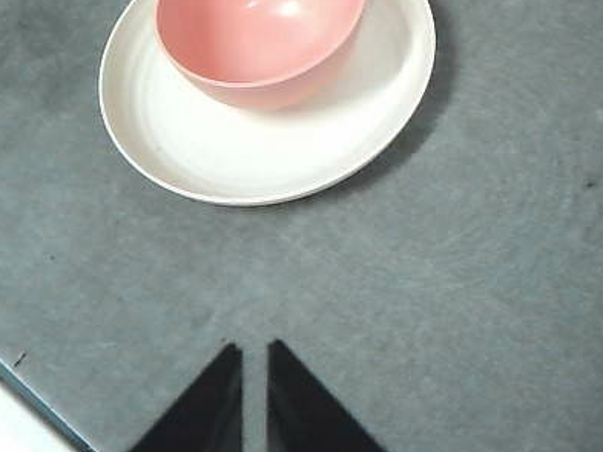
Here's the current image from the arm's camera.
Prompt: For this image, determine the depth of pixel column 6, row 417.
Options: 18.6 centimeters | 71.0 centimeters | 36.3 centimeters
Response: 36.3 centimeters

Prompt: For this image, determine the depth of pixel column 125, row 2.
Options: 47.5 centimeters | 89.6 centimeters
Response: 47.5 centimeters

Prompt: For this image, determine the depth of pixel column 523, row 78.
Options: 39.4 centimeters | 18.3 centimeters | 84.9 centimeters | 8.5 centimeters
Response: 39.4 centimeters

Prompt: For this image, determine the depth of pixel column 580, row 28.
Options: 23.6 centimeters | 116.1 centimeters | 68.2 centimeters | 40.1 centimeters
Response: 40.1 centimeters

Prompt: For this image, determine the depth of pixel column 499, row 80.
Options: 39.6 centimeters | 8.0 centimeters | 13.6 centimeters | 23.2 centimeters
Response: 39.6 centimeters

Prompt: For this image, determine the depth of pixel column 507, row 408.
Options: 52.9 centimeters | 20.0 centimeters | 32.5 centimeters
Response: 32.5 centimeters

